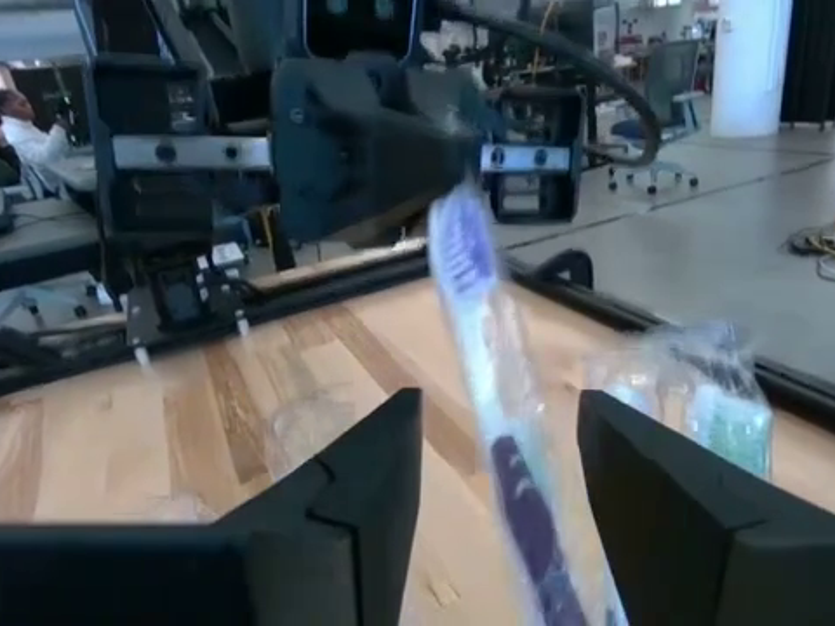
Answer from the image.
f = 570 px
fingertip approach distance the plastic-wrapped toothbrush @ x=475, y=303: 29 mm
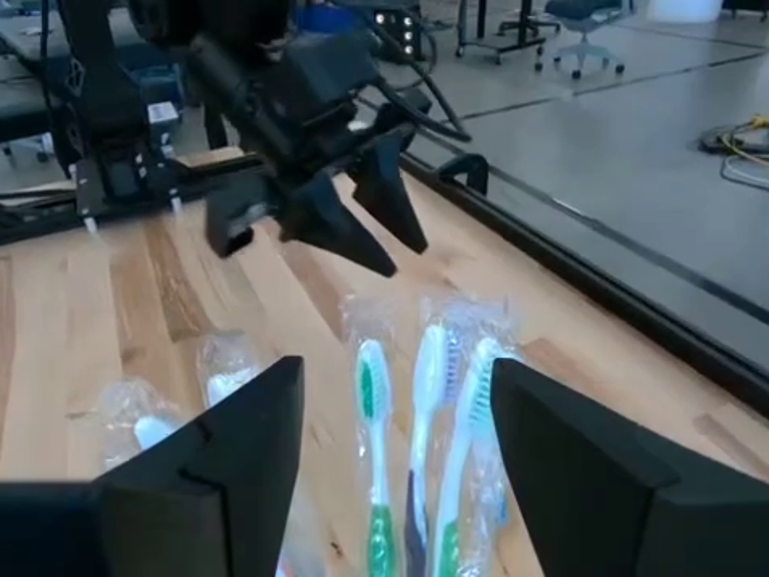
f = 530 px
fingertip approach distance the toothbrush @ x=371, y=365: 79 mm
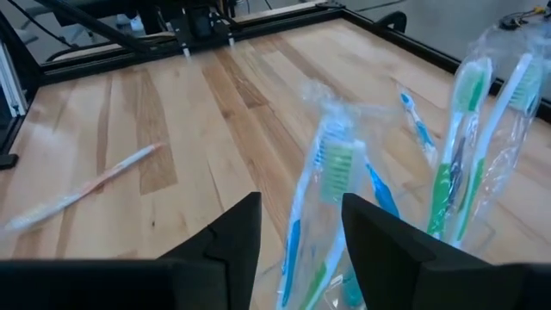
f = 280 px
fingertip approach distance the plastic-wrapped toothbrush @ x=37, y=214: 185 mm
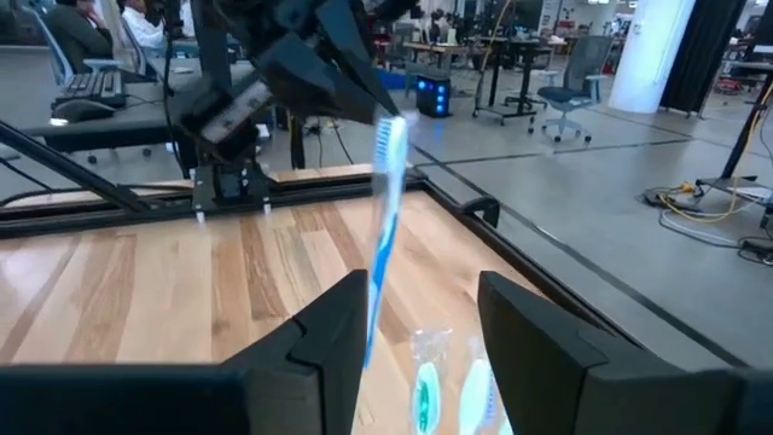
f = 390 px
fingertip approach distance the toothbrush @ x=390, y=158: 99 mm
